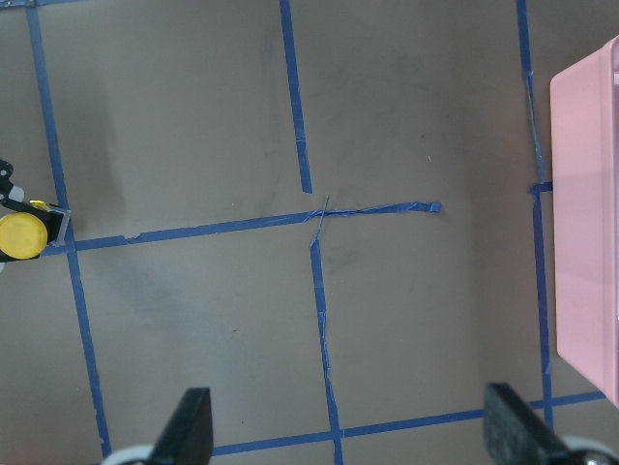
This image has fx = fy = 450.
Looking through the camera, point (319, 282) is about 463 mm away.
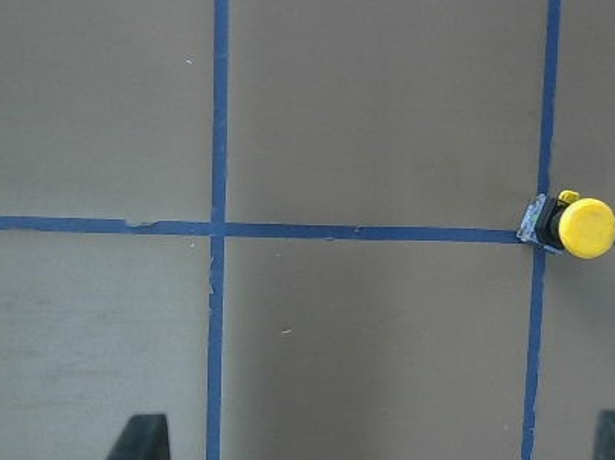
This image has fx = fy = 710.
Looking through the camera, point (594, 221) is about 446 mm away.
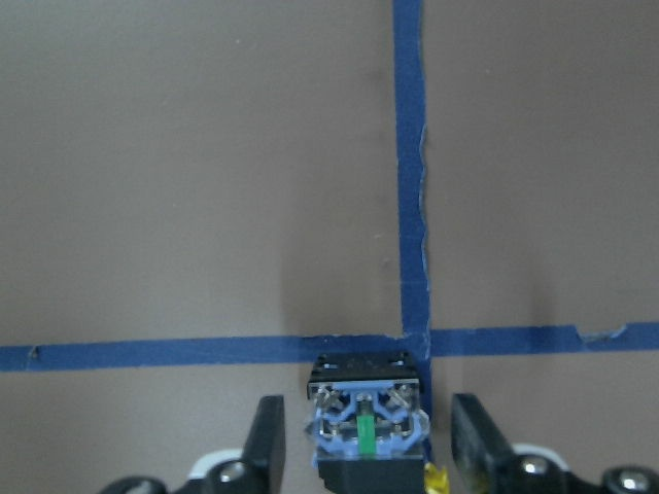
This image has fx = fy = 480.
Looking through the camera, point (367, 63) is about 158 mm away.
